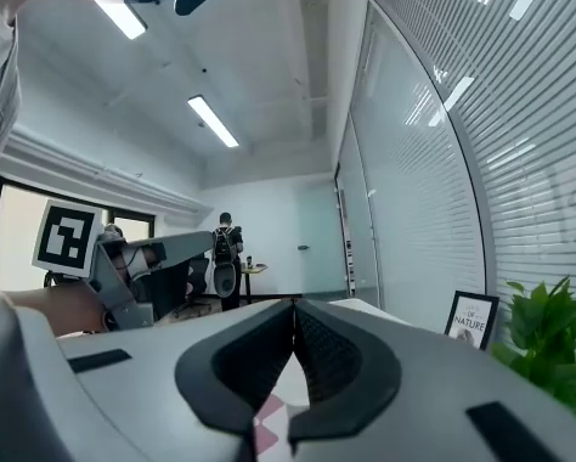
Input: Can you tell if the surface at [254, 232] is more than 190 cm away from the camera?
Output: yes
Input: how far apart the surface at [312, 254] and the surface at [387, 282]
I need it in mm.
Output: 2443 mm
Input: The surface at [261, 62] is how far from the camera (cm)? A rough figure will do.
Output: 190 cm
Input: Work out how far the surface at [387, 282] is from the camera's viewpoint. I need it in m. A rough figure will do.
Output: 1.30 m
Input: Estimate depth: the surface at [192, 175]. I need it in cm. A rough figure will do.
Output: 388 cm
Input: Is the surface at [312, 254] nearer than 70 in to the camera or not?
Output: no
